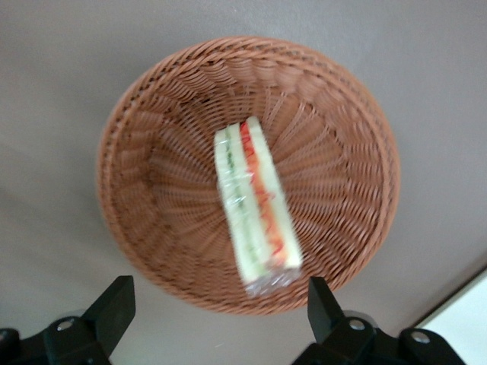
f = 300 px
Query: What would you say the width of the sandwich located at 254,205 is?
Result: 5.1 cm
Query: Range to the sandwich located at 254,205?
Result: 24.6 cm
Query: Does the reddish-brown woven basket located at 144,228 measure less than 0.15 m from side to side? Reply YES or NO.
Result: NO
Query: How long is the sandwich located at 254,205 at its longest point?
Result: 15.7 cm
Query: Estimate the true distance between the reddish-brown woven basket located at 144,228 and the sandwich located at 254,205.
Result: 14.9 cm
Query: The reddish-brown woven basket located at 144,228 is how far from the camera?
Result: 33.0 cm
